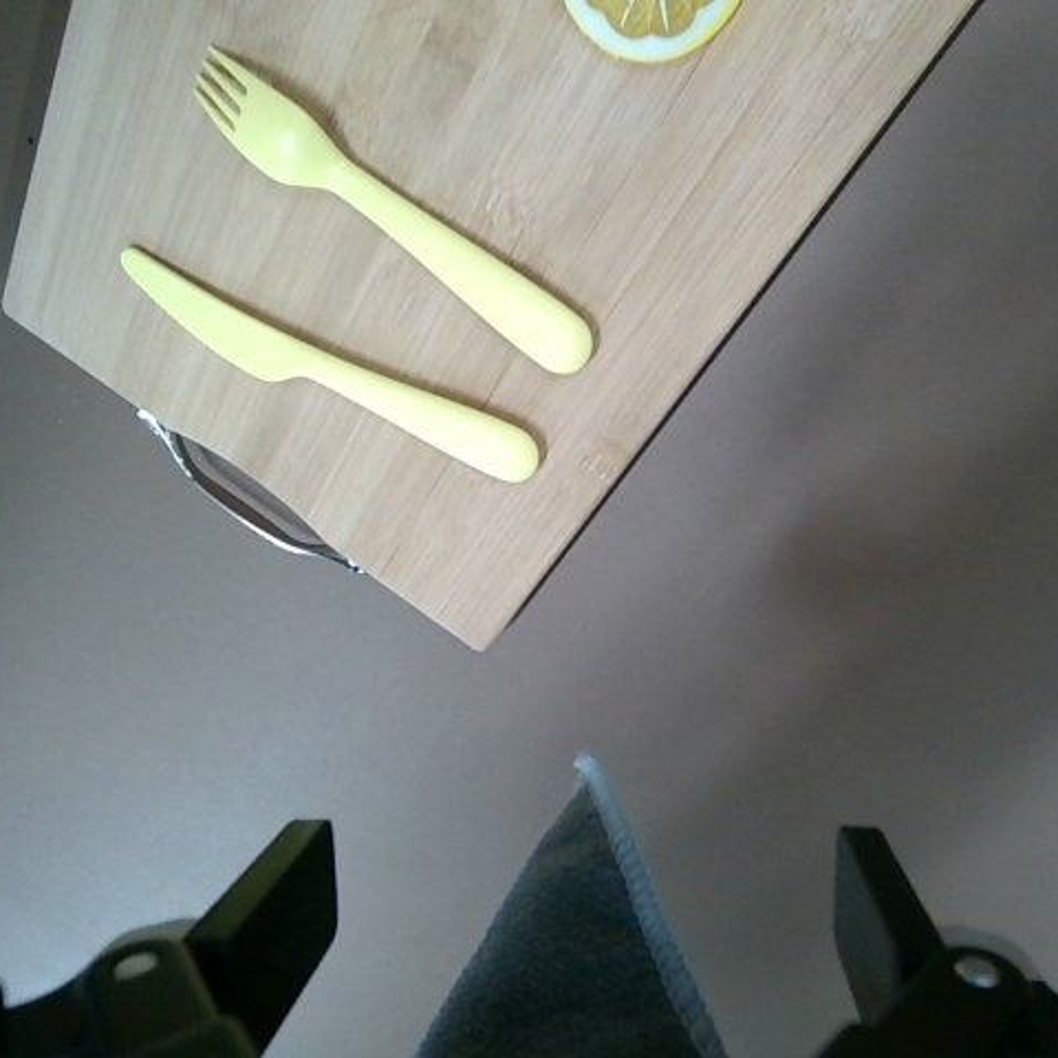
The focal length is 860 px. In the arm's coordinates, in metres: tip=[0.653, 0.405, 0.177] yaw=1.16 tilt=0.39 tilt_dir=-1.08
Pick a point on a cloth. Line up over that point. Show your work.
Cloth: pixel (578, 970)
Where the gripper would land: (604, 813)
Offset right in the picture ≈ 0.003 m
Offset up in the picture ≈ -0.007 m
Picture right, in the arm's axes = (cos(yaw), sin(yaw)) = (cos(1.16), sin(1.16)) = (0.399, 0.917)
Picture up, in the arm's axes = (-sin(yaw), cos(yaw)) = (-0.917, 0.399)
Move = offset right * picture right + offset up * picture up = 0.003 * (0.399, 0.917) + (-0.007) * (-0.917, 0.399) = (0.008, 0.000) m
Goal = tip + move = (0.653, 0.405) + (0.008, 0.000) = (0.661, 0.405) m
Length of the move = sqrt(0.008^2 + 0.000^2) = 0.008 m
Lined up already (within 0.02 m)? 0.008 < 0.02, so yes
